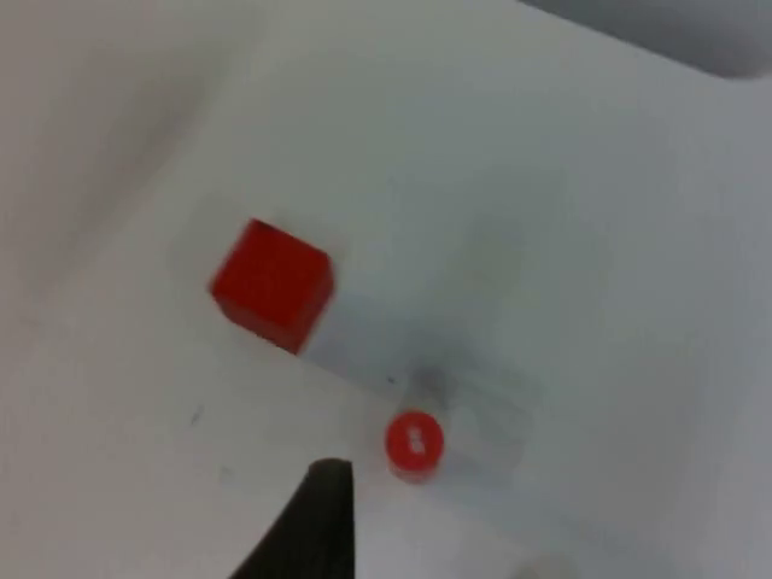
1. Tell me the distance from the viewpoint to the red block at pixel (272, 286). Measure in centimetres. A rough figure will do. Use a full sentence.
The distance from the camera to the red block at pixel (272, 286) is 39 centimetres.
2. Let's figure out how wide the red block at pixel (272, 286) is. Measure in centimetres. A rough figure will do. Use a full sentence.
A grasp on the red block at pixel (272, 286) requires a jaw opening of about 6 centimetres.
